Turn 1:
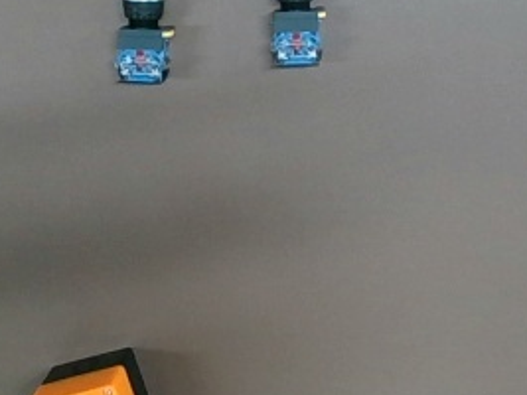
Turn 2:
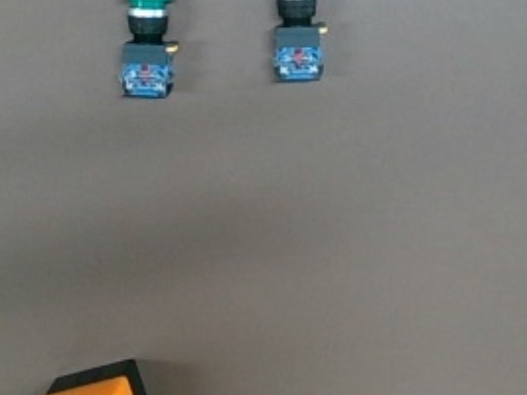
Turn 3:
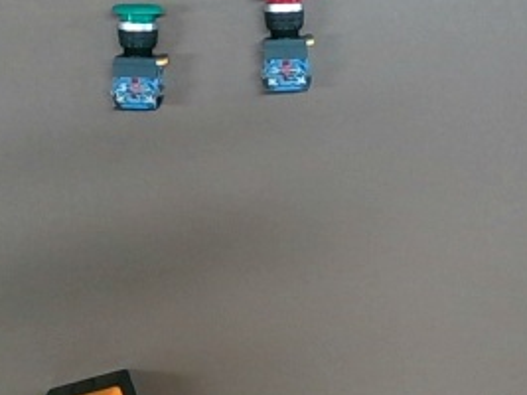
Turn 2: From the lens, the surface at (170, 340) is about 64.7 cm away.
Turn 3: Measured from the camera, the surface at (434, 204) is 60.9 cm away.
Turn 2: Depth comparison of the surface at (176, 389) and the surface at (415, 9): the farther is the surface at (176, 389).
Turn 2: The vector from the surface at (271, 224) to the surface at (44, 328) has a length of 20.9 cm.
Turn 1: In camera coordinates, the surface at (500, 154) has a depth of 58.3 cm.
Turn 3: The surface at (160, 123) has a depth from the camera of 60.6 cm.
